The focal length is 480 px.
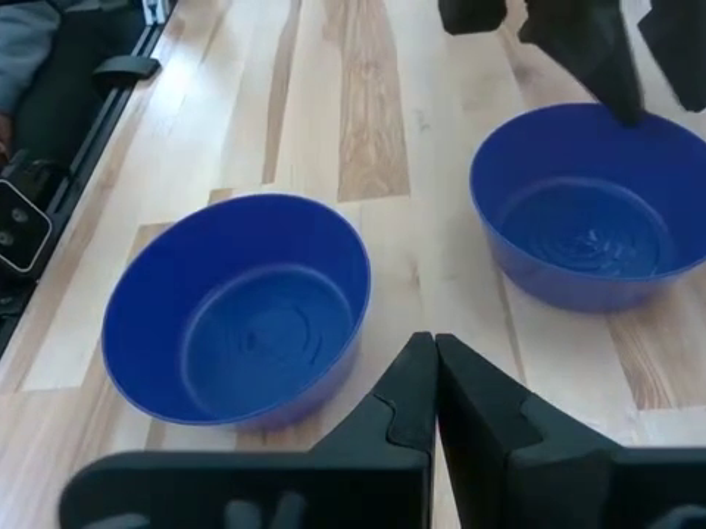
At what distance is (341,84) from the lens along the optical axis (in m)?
0.39

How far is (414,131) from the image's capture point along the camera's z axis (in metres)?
0.34

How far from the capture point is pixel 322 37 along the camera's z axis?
44.1cm

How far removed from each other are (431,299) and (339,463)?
216 mm

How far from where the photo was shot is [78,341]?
0.892 ft

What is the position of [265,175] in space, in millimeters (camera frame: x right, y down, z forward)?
(-59, -61, 332)

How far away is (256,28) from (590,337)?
42.0 centimetres

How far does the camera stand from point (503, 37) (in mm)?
393

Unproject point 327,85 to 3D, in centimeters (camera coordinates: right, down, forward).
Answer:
(-2.0, -14.4, 39.0)

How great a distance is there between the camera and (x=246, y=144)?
35.9 cm

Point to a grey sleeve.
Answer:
(6, 63)

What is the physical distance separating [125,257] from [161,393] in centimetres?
11.8

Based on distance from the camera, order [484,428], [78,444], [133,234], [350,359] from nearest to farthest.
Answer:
[484,428] < [350,359] < [78,444] < [133,234]

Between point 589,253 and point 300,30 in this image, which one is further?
point 300,30

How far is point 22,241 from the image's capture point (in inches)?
11.69

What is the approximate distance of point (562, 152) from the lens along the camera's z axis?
268mm

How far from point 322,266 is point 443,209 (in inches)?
3.25

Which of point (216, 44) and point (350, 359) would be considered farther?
point (216, 44)
